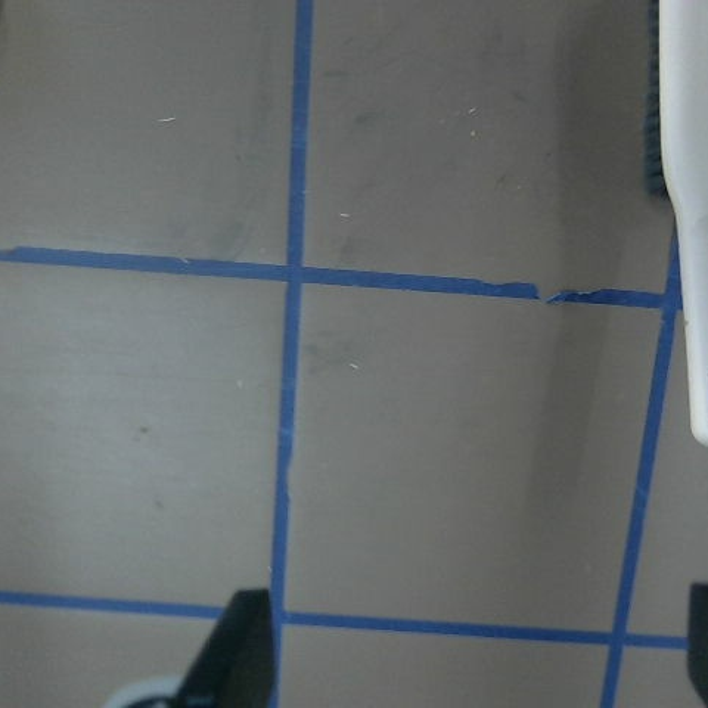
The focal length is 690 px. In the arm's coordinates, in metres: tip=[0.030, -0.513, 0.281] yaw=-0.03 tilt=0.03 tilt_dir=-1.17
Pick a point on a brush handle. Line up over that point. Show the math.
Brush handle: at (696, 28)
Spot straight below the gripper: (443, 388)
Error right in the picture ≈ 0.131 m
Error up in the picture ≈ 0.197 m
Picture right, in the arm's axes = (cos(yaw), sin(yaw)) = (cos(-0.03), sin(-0.03)) = (1.000, -0.030)
Picture up, in the arm's axes = (-sin(yaw), cos(yaw)) = (0.030, 1.000)
Move = error right * picture right + error up * picture up = 0.131 * (1.000, -0.030) + 0.197 * (0.030, 1.000) = (0.137, 0.193) m
Goal = tip + move = (0.030, -0.513) + (0.137, 0.193) = (0.167, -0.320) m
Distance to move = sqrt(0.137^2 + 0.193^2) = 0.237 m
Lined up already (within 0.02 m)? 0.237 >= 0.02, so no
